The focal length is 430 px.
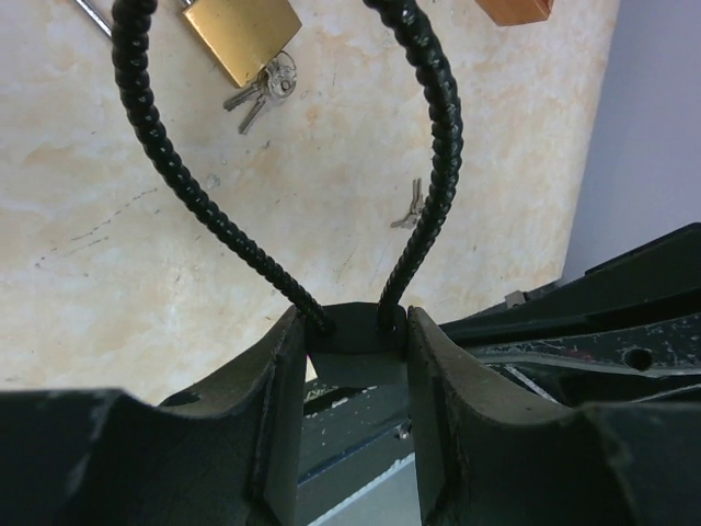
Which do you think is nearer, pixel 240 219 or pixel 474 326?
pixel 474 326

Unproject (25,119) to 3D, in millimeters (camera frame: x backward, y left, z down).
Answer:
(-186, 146, -63)

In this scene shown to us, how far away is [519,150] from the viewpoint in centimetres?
49.2

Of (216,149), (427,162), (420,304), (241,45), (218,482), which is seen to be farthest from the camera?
(420,304)

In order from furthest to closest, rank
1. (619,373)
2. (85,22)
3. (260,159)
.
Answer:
(260,159), (85,22), (619,373)

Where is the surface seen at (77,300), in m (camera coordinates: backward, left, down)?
(-0.219, 0.144, 0.019)

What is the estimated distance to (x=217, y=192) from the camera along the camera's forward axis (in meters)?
0.256

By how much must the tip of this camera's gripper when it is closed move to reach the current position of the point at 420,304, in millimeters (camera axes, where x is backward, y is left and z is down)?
(-285, -64, 22)

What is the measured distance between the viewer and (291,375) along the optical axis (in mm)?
101

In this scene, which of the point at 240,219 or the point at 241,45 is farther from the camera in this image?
the point at 240,219

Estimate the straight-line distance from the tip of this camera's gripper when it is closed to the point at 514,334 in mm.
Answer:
60

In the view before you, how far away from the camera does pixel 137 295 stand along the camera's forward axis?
23.9cm

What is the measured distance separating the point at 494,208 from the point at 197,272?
0.347 m

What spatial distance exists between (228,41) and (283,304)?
0.173 metres

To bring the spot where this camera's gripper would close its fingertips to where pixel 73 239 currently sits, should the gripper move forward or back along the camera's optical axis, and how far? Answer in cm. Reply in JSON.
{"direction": "forward", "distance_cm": 6.2}

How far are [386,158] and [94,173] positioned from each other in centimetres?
21.0

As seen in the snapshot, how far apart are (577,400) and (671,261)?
6.6 cm

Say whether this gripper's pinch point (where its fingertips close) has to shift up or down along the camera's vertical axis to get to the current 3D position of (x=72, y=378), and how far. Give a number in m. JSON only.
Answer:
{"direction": "down", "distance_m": 0.043}

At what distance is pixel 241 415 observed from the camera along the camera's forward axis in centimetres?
6.2

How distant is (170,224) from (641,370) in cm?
23.4

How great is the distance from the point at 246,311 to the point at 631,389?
0.223m

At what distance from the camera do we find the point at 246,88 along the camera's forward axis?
251mm

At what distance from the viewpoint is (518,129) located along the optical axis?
1.575ft

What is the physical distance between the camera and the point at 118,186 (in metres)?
0.219

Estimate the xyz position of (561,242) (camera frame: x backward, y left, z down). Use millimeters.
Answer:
(-655, -316, -32)

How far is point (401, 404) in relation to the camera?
0.452 meters

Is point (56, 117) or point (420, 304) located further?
point (420, 304)
